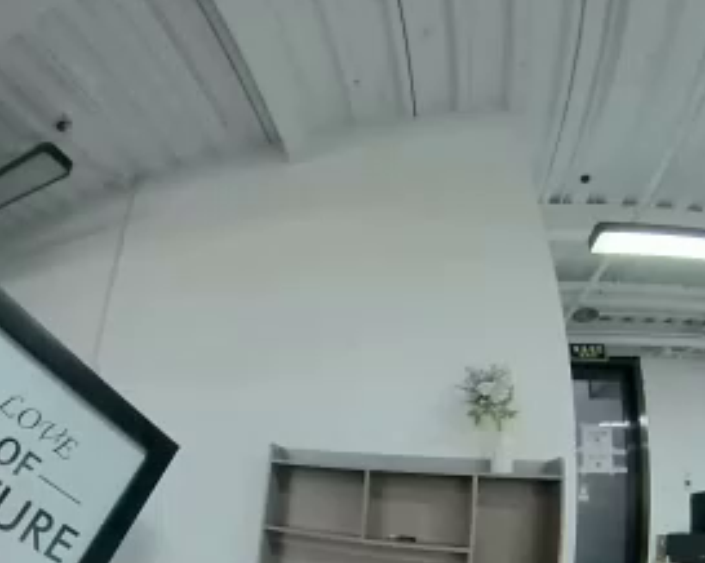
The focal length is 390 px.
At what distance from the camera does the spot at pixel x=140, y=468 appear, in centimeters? 16.2 cm
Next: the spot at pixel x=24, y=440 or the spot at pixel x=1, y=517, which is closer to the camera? the spot at pixel x=1, y=517
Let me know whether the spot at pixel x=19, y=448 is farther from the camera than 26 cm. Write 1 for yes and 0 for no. 0
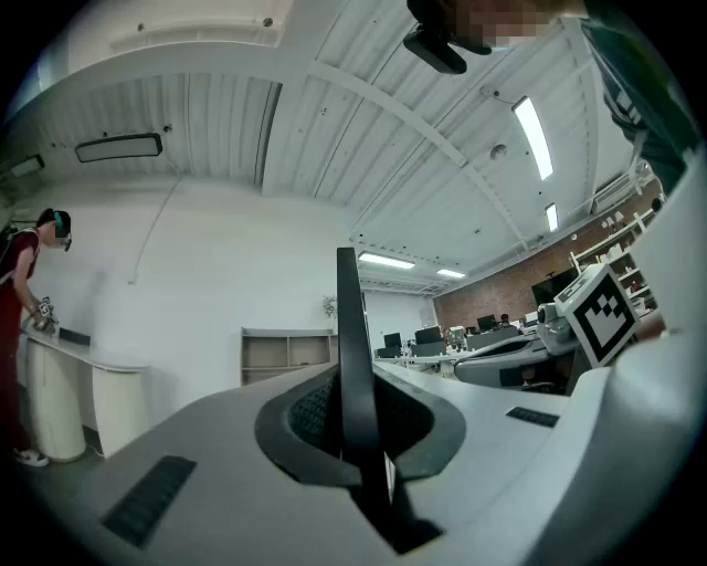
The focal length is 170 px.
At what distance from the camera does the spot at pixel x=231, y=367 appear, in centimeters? 107.0 cm
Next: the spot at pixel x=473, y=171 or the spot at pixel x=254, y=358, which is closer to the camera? the spot at pixel x=254, y=358
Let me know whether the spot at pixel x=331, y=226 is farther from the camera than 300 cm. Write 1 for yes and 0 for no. 0
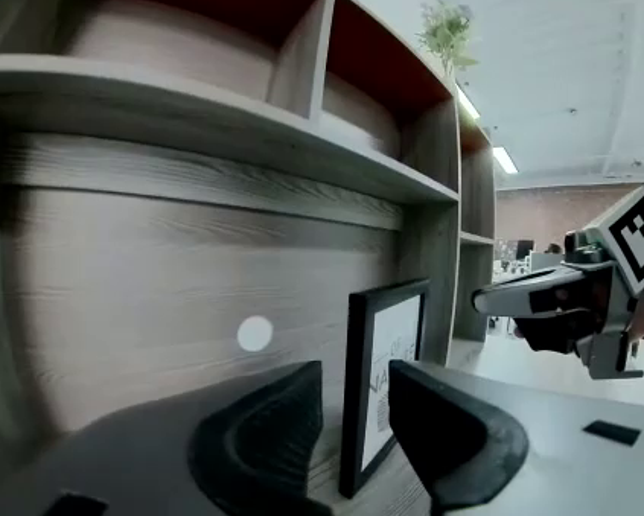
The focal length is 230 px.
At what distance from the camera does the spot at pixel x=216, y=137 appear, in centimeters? 20.6 cm
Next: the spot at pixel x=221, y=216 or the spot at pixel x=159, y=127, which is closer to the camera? the spot at pixel x=159, y=127
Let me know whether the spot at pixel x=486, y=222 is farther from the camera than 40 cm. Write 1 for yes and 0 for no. 1
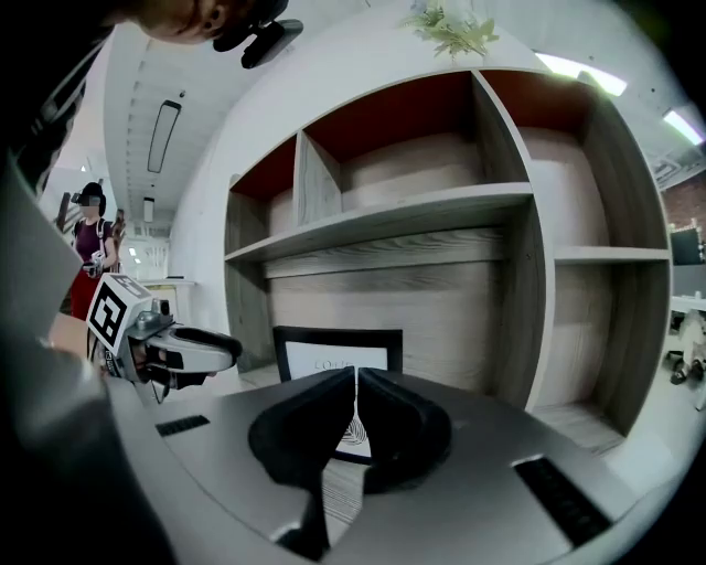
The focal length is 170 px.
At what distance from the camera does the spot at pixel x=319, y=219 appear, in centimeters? 29.8 cm
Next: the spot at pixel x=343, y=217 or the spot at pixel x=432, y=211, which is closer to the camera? the spot at pixel x=432, y=211
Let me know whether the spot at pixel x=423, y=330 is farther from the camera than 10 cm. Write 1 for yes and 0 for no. 1
